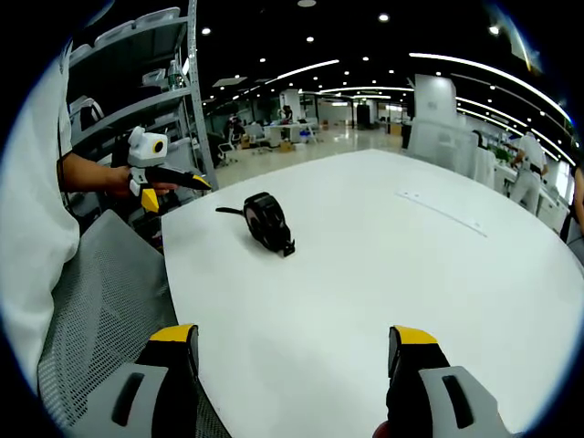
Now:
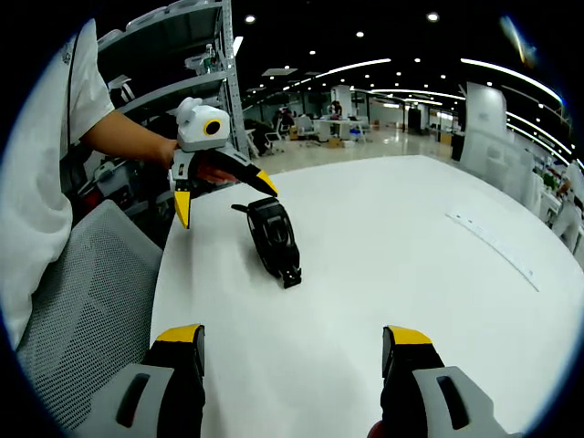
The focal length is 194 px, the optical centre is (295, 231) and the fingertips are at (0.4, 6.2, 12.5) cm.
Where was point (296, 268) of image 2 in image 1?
[289, 241]
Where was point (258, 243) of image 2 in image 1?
[258, 228]
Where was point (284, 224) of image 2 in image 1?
[278, 208]
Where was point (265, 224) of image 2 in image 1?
[264, 210]
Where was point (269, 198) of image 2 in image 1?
[260, 193]
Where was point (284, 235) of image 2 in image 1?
[280, 217]
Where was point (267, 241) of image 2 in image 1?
[267, 223]
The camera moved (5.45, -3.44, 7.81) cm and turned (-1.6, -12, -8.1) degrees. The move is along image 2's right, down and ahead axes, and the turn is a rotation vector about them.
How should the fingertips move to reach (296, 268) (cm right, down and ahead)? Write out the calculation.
Same point in image 1: (289, 241)
Lens distortion: small
Corrected for the turn = (289, 241) rotated by (1.6, 12, 8.1) degrees = (329, 238)
Parallax in x = 329 - 296 = 33 px
Pixels from centre = 329 - 295 = 34 px
Depth = (focal length · move right - pixels from centre · move ahead) / parallax = (194 · 5.45 - 34 · 7.81) / 33 = (1057.3 - 265.54) / 33 = 791.76 / 33 = 24.0 cm
Right of the camera = (x - centre x) · depth / focal length = (296 - 295) · 24.0 / 194 = 0.1 cm
Down from the camera = (y - centre y) · depth / focal length = (268 - 231) · 24.0 / 194 = 4.6 cm
Offset = (right, down, depth) - fingertips = (0.1, 4.6, 24.0) - (0.4, 6.2, 12.5) = (-0.3, -1.6, 11.5) cm
Between the fingers? no
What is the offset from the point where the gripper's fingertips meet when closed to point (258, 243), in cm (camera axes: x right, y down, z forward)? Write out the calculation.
Same point in image 1: (258, 228)
Lens distortion: small
Corrected for the turn = (258, 228) rotated by (1.6, 12, 8.1) degrees = (300, 220)
Parallax in x = 300 - 258 = 42 px
Pixels from centre = 300 - 295 = 5 px
Depth = (focal length · move right - pixels from centre · move ahead) / parallax = (194 · 5.45 - 5 · 7.81) / 42 = (1057.3 - 39.05) / 42 = 1018.25 / 42 = 24.2 cm
Right of the camera = (x - centre x) · depth / focal length = (258 - 295) · 24.2 / 194 = -4.6 cm
Down from the camera = (y - centre y) · depth / focal length = (243 - 231) · 24.2 / 194 = 1.5 cm
Offset = (right, down, depth) - fingertips = (-4.6, 1.5, 24.2) - (0.4, 6.2, 12.5) = (-5.0, -4.7, 11.7) cm
Between the fingers? no
